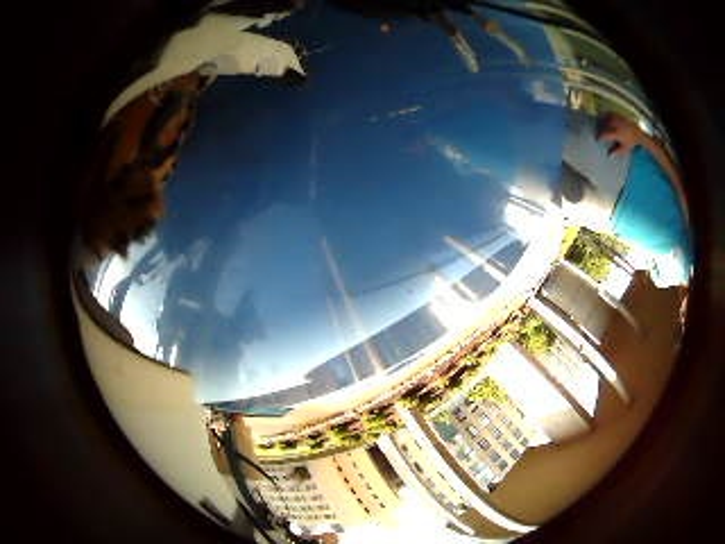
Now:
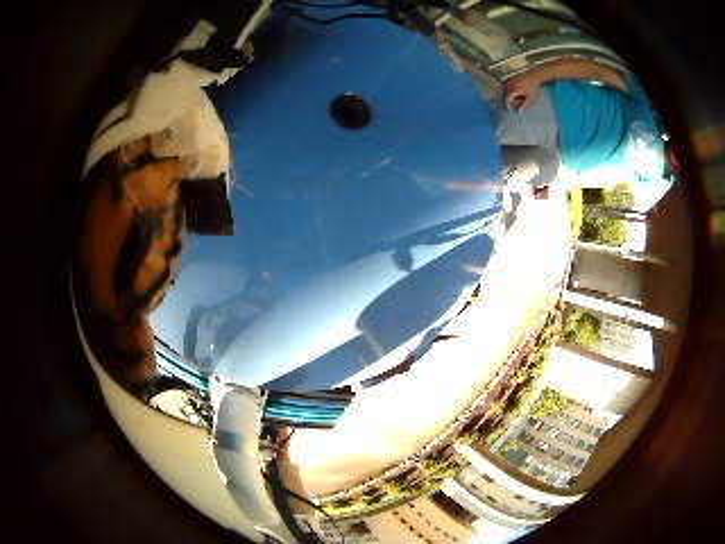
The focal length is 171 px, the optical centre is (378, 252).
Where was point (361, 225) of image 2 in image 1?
[328, 254]
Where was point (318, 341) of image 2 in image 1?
[257, 383]
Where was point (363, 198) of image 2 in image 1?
[346, 189]
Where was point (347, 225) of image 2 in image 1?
[293, 254]
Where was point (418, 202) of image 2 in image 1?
[459, 213]
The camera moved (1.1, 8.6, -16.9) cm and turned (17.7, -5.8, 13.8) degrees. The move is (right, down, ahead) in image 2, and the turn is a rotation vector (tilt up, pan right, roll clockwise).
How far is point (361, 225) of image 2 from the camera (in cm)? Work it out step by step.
Same point in image 1: (328, 254)
Lens distortion: small
Corrected for the turn = (328, 254) rotated by (-17.7, 5.8, -13.8) degrees = (352, 318)
Parallax in y = 318 - 225 = 93 px
Pixels from centre = 318 - 252 = 66 px
Depth = (focal length * move down - pixels from centre * move ahead) / parallax = (171 * 8.6 - 66 * (-16.9)) / 93 = (1470.6 - (-1115.4)) / 93 = 2586 / 93 = 27.8 cm
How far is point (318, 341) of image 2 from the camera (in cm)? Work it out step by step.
Same point in image 1: (257, 383)
Lens distortion: too large to triangulate
Depth: about 27.2 cm
